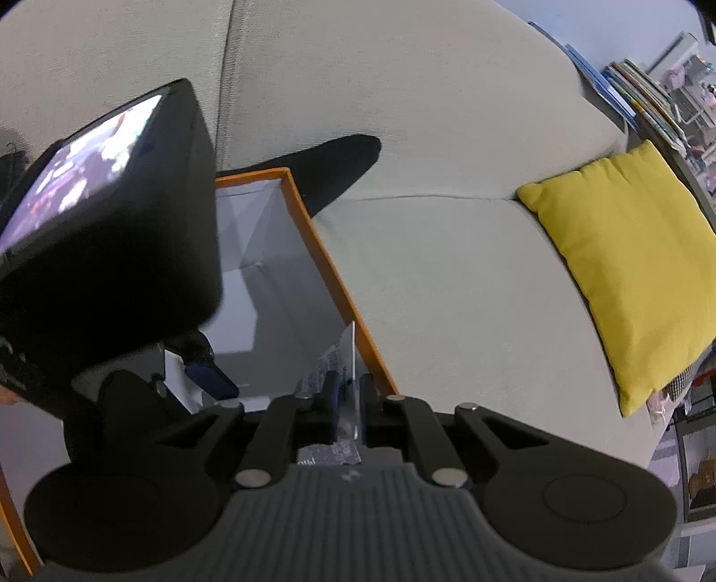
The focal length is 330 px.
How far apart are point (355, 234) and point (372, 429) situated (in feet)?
0.961

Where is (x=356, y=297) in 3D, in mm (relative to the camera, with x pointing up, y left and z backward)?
(5, 1, -319)

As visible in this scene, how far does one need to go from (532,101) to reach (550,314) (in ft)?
1.067

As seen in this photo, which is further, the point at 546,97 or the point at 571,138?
the point at 571,138

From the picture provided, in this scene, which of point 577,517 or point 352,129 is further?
point 352,129

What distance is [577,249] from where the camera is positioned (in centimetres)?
46.1

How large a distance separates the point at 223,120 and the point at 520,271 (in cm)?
41.7

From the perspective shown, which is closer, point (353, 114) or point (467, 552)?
point (467, 552)

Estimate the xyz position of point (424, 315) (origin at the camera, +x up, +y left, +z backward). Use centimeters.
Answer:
(-1.4, -6.9, -33.7)

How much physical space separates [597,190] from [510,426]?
24.41 inches

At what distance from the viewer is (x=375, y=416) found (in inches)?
3.56

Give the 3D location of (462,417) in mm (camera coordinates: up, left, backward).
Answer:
(-31, -28, -81)

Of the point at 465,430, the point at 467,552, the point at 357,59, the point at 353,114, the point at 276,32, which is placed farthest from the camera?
the point at 353,114

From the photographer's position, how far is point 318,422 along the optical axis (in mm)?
86

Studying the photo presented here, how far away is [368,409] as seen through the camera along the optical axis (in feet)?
0.311

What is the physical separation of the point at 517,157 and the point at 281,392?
0.496m

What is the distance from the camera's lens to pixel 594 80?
1.278 ft

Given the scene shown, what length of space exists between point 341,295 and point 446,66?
0.324 metres

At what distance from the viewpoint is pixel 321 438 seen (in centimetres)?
8.7

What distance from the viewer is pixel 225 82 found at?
0.236 metres

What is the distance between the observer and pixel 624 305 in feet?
1.329

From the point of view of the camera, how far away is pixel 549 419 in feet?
1.104

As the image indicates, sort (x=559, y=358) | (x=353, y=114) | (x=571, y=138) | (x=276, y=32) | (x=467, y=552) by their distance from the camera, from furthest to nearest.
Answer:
1. (x=571, y=138)
2. (x=559, y=358)
3. (x=353, y=114)
4. (x=276, y=32)
5. (x=467, y=552)
